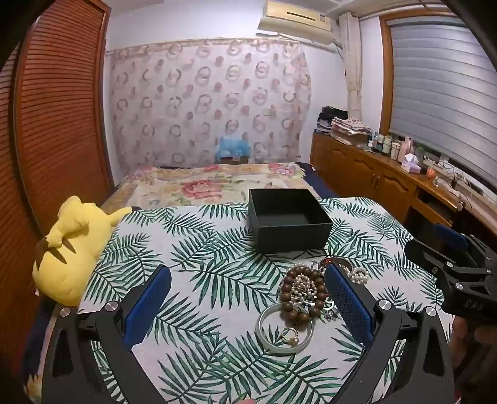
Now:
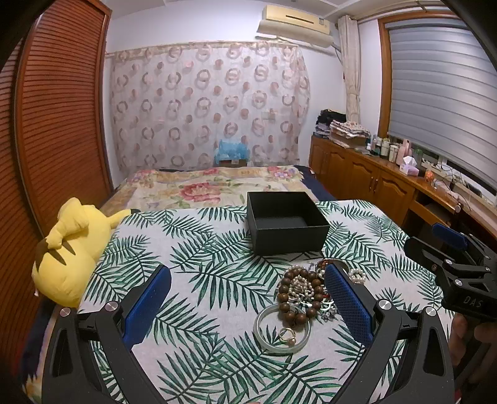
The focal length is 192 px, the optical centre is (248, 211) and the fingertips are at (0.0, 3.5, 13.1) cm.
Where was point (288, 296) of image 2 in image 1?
[290, 295]
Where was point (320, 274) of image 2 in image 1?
[323, 273]
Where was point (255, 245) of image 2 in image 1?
[257, 243]
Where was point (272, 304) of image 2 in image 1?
[275, 303]
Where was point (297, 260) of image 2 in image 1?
[299, 259]
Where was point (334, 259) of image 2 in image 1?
[337, 257]
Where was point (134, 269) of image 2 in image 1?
[134, 267]
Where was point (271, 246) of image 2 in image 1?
[273, 244]
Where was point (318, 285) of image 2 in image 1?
[321, 283]
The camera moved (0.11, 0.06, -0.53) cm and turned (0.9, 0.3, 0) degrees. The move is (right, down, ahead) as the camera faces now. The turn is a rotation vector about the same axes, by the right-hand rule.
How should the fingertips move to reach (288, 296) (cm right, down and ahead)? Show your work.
Same point in image 1: (290, 295)
Lens distortion: small
Corrected for the turn = (290, 295) rotated by (-0.9, -0.3, 0) degrees = (289, 299)
Disparity in y = 299 - 296 = 3 px, too small to triangulate
Depth ≈ 22.8 cm
Right of the camera ≈ 5.2 cm
Down from the camera ≈ 11.1 cm
From the fingertips = (right, down, depth) - fingertips = (5.2, 11.1, 22.8) - (0.0, 3.5, 13.1) = (5.2, 7.6, 9.7) cm
Would closing now pinch that exact spot? no
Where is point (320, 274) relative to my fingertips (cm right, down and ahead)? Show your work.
Same point in image 1: (323, 273)
Lens distortion: small
Corrected for the turn = (323, 273) rotated by (-0.9, -0.3, 0) degrees = (322, 276)
Disparity in x = 322 - 320 = 2 px, too small to triangulate
Depth ≈ 26.6 cm
Right of the camera ≈ 11.0 cm
Down from the camera ≈ 9.6 cm
From the fingertips = (right, down, depth) - fingertips = (11.0, 9.6, 26.6) - (0.0, 3.5, 13.1) = (11.0, 6.1, 13.5) cm
Would closing now pinch that exact spot? no
